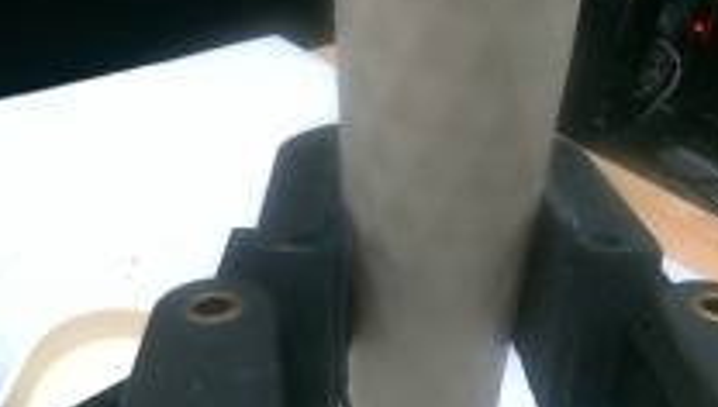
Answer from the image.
1. Who is nearer to the camera, pixel x=519, y=74 or pixel x=184, y=1?
pixel x=519, y=74
2. Pixel x=277, y=46 — depth in centimetres? Number only.
58.4
3. Find out if pixel x=643, y=284 is farther than 4 centimeters from the camera
yes
4. Is pixel x=412, y=60 nearer than 10 centimeters to the camera or not?
yes
5. How far into the scene is pixel x=502, y=122, counting from the camera in centimetres? Number only.
7.3
6. Work out how far pixel x=598, y=1 is from pixel x=643, y=284. [centimetres] Number only.
151.4
7. Quick one: depth of pixel x=598, y=1 in centimetres? Number only.
146.4
8. Work out how far pixel x=519, y=74 is from pixel x=277, y=46. [centimetres] Number only.
53.2
